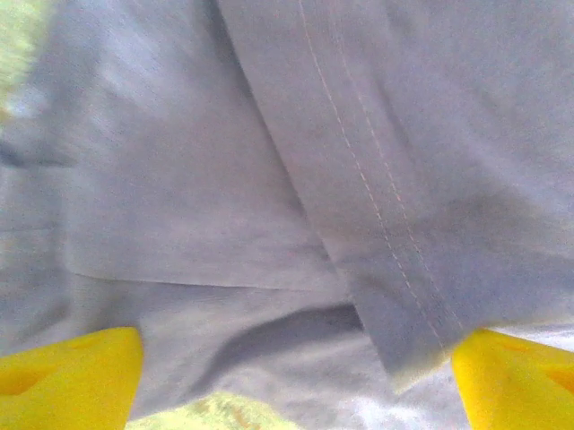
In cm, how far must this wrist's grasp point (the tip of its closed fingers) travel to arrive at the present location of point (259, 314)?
2.0

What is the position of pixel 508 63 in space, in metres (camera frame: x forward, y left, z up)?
(0.091, -0.057, 0.040)

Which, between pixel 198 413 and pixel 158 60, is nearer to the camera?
pixel 158 60

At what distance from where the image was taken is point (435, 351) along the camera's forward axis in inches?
3.85

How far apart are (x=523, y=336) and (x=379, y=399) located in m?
0.050

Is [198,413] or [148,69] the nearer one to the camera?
[148,69]

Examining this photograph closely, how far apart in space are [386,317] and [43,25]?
0.119m

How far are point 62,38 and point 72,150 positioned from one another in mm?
29

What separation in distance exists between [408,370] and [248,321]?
49 millimetres

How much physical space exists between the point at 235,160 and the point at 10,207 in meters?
0.070

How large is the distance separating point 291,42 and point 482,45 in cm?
4.9

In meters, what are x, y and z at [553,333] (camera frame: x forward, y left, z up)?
(0.098, -0.074, -0.033)

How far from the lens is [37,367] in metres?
0.071

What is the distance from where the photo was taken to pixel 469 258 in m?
0.098

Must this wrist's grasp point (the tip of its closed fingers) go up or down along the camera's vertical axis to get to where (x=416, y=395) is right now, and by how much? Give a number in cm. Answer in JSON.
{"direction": "down", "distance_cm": 2.6}

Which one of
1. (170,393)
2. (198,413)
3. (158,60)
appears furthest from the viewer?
(198,413)

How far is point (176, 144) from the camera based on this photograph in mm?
99

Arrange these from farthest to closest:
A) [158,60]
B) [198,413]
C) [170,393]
[198,413] > [170,393] > [158,60]

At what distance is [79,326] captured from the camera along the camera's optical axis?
10.7 centimetres

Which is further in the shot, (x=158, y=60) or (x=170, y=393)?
(x=170, y=393)

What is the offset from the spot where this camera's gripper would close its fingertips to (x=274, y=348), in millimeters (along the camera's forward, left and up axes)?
(17, 6, -7)

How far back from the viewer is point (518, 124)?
3.77 inches

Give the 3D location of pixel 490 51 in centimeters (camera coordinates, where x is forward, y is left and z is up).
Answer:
(9.1, -5.2, 4.3)

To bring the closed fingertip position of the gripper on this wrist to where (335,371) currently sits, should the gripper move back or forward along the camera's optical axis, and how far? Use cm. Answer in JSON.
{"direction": "forward", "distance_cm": 2.2}

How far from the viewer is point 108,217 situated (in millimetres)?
103

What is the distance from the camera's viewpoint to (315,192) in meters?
0.099

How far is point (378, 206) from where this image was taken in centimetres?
9.8
